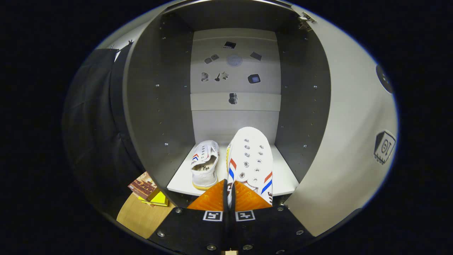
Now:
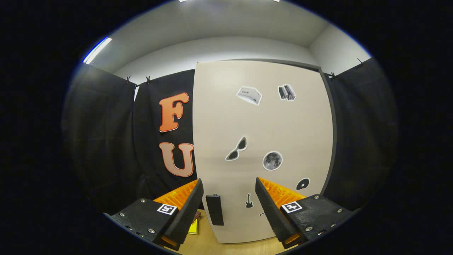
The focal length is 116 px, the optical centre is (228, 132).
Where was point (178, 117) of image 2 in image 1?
hidden
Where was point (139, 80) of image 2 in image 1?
[123, 45]
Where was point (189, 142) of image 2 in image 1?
hidden
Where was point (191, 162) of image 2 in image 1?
hidden
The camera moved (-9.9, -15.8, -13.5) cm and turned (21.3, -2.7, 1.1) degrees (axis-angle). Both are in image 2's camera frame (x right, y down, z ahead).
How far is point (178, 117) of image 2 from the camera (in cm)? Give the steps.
In image 1: hidden, so can't triangulate
Estimated depth: about 74.8 cm
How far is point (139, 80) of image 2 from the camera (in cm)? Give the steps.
In image 1: (123, 45)
Lens distortion: too large to triangulate
Estimated depth: about 84.2 cm
